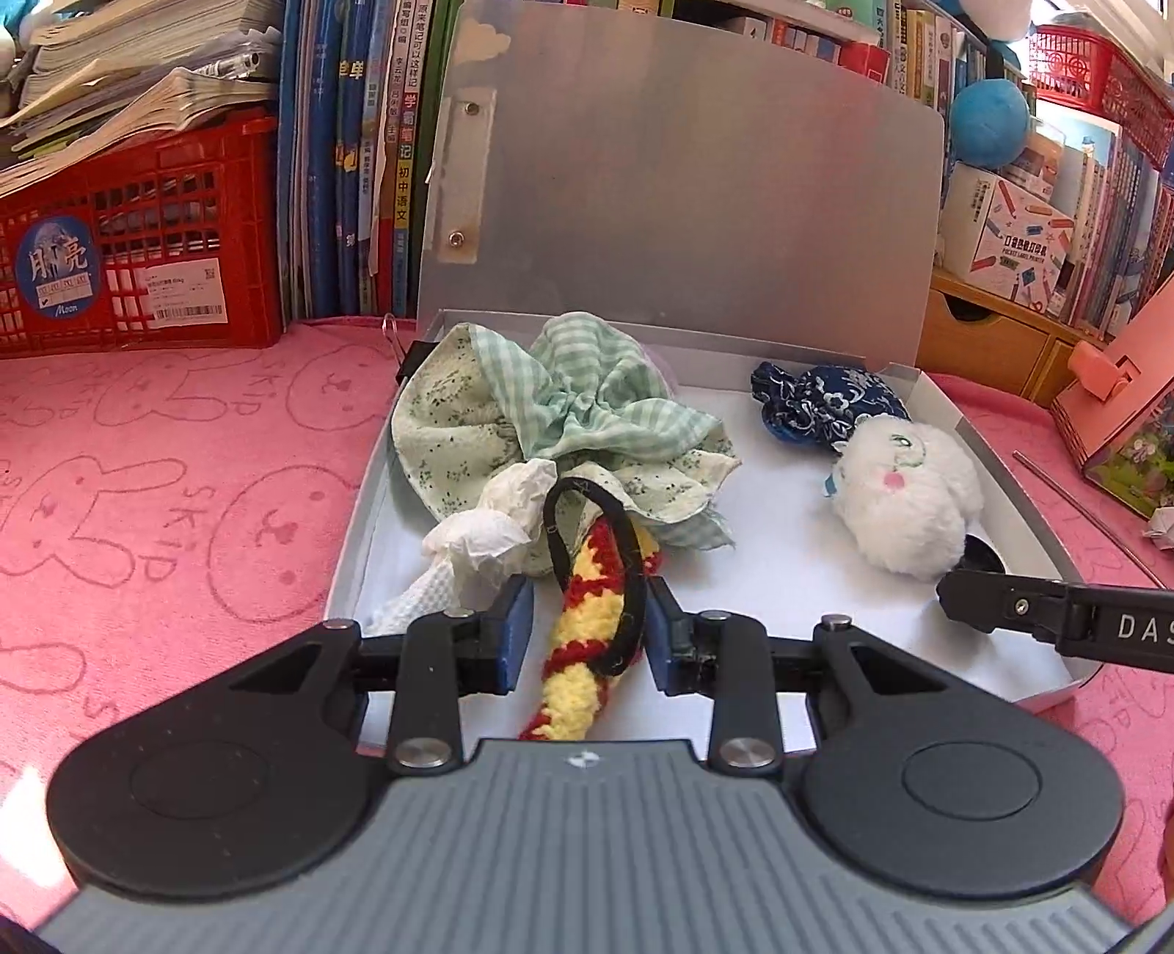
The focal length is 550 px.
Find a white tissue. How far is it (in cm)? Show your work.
Location: (483, 541)
Edges: (439, 523), (493, 586)
Size in the image = √((493 - 439)² + (586 - 523)²) = 83 px
True size ≈ 2.2 cm
Depth = focal length · true size / size in the image = 550 · 2.2 / 83 = 14.6 cm
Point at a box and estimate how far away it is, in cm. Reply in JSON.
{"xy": [1009, 243], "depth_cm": 31.9}
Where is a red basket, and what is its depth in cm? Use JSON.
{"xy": [140, 246], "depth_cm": 23.7}
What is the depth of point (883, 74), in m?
0.244
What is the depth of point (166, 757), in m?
0.046
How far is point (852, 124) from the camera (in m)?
0.263
